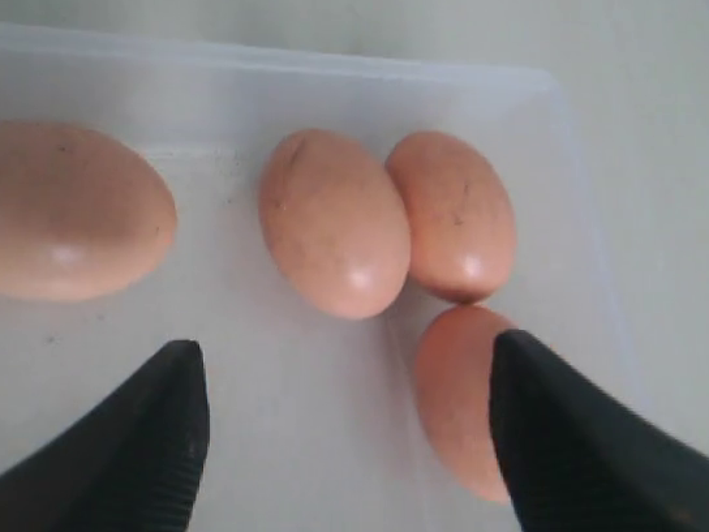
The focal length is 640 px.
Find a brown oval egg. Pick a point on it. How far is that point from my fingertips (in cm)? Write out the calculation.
Where the fingertips would meet: at (347, 385), depth ≈ 12.0 cm
Brown oval egg: at (44, 210), depth ≈ 13.7 cm
Ahead = object depth - fingertip depth = 13.7 - 12.0 = 1.7 cm
Right of the fingertips ≈ -6.4 cm
Down from the fingertips ≈ -3.2 cm
Straight-line distance = √(ahead² + right² + down²) = √(1.7² + (-6.4)² + (-3.2)²) = 7.4 cm
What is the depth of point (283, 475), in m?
0.193
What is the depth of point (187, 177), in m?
0.203
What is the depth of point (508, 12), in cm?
30.6
